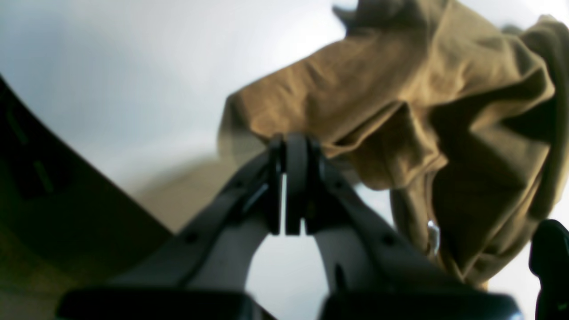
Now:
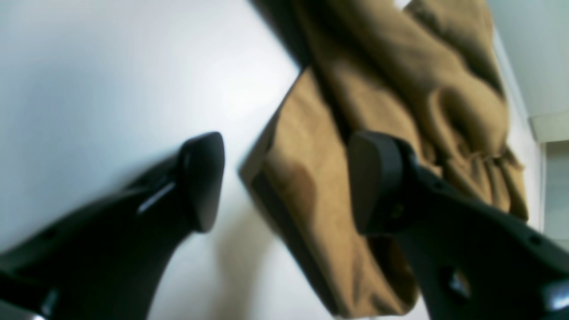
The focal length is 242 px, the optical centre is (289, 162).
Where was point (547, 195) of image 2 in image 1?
out of view
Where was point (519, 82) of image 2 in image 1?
out of view
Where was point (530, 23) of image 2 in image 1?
out of view
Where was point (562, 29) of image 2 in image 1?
out of view
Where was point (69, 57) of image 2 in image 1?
out of view
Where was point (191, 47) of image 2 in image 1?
out of view
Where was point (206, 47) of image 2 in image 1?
out of view
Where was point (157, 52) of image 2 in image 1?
out of view
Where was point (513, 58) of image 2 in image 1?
out of view
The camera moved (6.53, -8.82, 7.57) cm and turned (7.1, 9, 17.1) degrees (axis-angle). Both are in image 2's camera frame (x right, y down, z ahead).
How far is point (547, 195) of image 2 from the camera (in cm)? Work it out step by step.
Same point in image 1: out of view, so can't triangulate
Depth by eye ≈ 63.8 cm
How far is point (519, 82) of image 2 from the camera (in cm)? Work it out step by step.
Same point in image 1: out of view, so can't triangulate
Depth by eye ≈ 52.0 cm
